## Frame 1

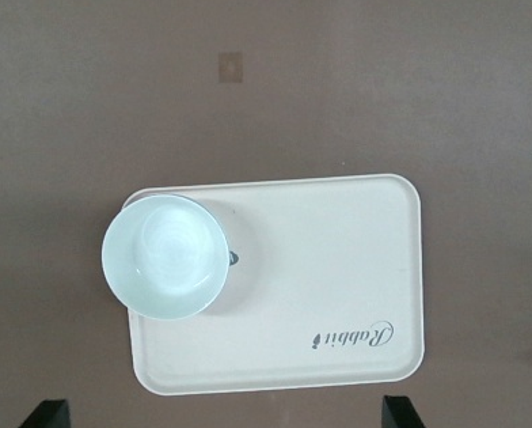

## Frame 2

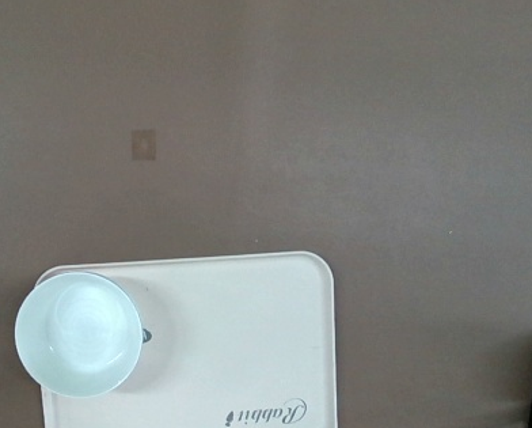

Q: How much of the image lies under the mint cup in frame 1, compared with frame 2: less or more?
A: More.
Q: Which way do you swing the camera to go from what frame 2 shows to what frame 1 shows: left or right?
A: Left.
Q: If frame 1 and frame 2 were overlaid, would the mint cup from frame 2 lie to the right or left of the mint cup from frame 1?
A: Left.
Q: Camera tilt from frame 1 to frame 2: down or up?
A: Up.
